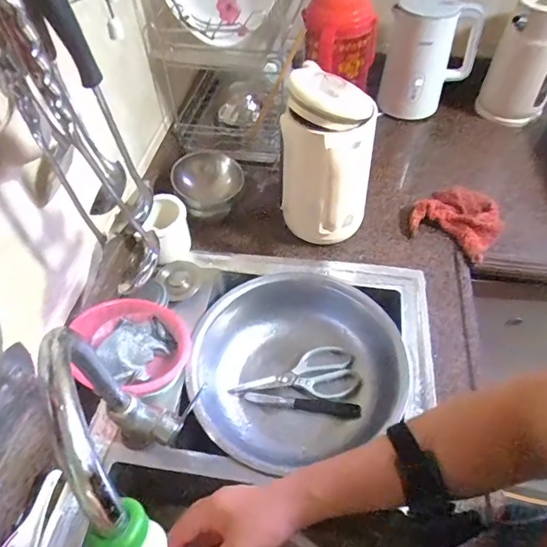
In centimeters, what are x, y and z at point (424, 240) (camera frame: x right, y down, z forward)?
(28.6, -6.2, 82.3)

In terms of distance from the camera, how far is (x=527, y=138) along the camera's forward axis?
105.4cm

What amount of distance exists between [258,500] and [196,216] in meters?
0.53

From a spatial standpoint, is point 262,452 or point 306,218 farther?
point 306,218

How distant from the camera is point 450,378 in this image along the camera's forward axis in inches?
25.15

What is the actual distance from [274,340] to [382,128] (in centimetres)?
61.7

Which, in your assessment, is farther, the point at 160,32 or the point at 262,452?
the point at 160,32

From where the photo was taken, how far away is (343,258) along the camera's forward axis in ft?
2.60

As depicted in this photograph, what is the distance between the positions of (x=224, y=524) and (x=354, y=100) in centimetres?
58.2

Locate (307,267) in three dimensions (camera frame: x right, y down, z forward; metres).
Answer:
(0.062, -0.010, 0.790)

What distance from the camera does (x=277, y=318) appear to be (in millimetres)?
780

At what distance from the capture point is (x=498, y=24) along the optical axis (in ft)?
3.44

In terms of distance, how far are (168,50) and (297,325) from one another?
0.58 m

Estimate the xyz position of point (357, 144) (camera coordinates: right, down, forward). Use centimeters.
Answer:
(12.8, -19.5, 65.9)

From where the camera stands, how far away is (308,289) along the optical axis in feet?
2.54

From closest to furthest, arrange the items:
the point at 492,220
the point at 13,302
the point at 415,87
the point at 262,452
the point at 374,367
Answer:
the point at 13,302 → the point at 262,452 → the point at 374,367 → the point at 492,220 → the point at 415,87

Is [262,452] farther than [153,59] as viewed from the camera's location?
No

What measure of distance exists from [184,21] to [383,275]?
586 millimetres

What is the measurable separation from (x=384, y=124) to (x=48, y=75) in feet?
2.90

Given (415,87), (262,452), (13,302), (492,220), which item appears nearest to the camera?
(13,302)

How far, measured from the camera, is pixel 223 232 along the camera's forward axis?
2.684 ft

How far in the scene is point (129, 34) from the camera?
786mm

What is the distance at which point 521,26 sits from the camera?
0.88 meters
